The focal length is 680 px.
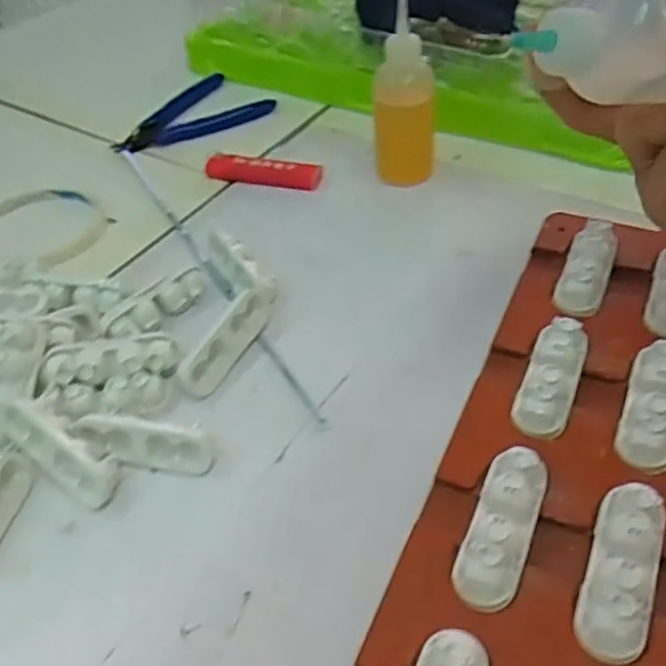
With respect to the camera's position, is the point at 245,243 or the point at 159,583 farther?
the point at 245,243

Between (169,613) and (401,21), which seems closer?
(169,613)

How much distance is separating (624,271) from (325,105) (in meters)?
0.269

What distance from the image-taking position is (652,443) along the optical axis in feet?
0.829

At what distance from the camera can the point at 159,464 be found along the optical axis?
0.966ft

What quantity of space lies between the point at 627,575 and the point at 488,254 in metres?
0.214

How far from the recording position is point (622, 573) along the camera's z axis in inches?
8.52

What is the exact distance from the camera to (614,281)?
0.334 metres

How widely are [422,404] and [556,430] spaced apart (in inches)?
2.56

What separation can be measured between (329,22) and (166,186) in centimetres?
19.0

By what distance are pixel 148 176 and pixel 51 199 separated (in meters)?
0.064

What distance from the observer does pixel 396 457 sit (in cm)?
29.2

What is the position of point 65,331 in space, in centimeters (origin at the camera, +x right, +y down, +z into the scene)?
(-13.2, -0.1, 33.8)

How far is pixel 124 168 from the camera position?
467 millimetres

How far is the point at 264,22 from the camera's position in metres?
0.556

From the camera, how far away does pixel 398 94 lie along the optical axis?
0.392 m

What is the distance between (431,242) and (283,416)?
0.491 feet

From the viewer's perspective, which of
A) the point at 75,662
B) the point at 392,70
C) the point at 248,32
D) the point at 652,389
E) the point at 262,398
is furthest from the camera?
the point at 248,32

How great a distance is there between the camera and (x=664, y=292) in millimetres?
307

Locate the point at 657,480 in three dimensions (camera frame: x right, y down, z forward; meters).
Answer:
(0.120, 0.055, 0.253)

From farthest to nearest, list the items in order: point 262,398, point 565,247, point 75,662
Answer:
point 565,247
point 262,398
point 75,662

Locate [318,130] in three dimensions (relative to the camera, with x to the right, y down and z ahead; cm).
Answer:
(-1.0, -14.3, 48.4)

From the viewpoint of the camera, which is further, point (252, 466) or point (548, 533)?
point (252, 466)
